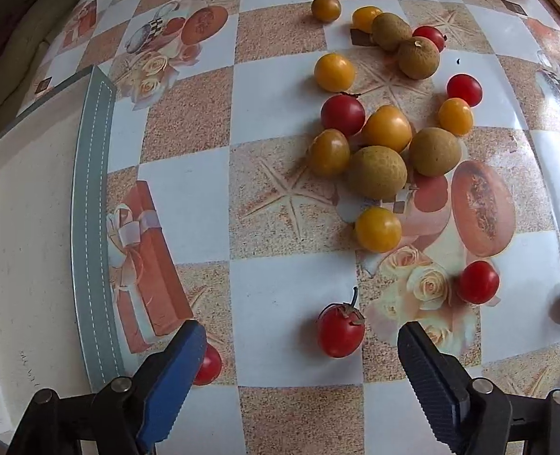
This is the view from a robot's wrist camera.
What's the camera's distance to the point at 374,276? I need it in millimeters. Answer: Approx. 137 millimeters
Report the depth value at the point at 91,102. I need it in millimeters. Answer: Approx. 169 millimeters
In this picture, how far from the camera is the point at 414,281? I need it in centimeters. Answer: Approx. 13.2 centimeters
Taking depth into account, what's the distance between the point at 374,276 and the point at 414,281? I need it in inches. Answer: Approx. 0.8 inches
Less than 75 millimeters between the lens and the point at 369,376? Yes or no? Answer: No
